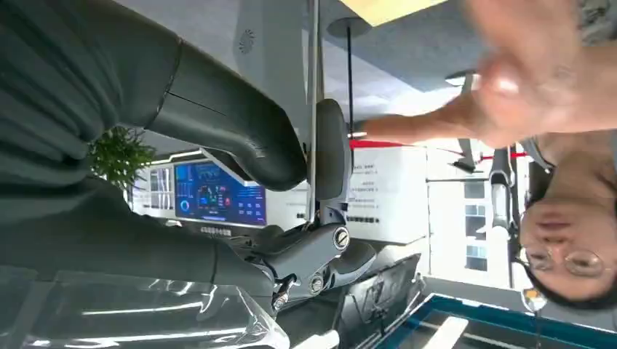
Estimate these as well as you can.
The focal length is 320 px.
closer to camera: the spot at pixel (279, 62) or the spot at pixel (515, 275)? the spot at pixel (279, 62)
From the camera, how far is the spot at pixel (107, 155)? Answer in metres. ~2.47 m
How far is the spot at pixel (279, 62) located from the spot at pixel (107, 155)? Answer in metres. ~1.98 m
